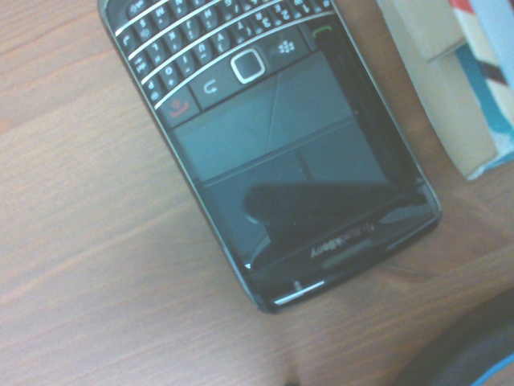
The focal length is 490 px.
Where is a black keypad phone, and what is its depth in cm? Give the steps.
Position in the image: (273, 153)
Edge pixels: (178, 162), (366, 66)
Size in the image = √((366 - 178)² + (162 - 66)²) = 211 px
Physical size ≈ 5.8 cm
Depth = focal length · physical size / size in the image = 490 · 5.8 / 211 = 13.5 cm
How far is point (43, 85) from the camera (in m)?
0.144
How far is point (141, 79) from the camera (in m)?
0.133
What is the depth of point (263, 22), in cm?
13.1
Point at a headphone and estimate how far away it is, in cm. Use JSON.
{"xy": [474, 357], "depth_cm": 12.5}
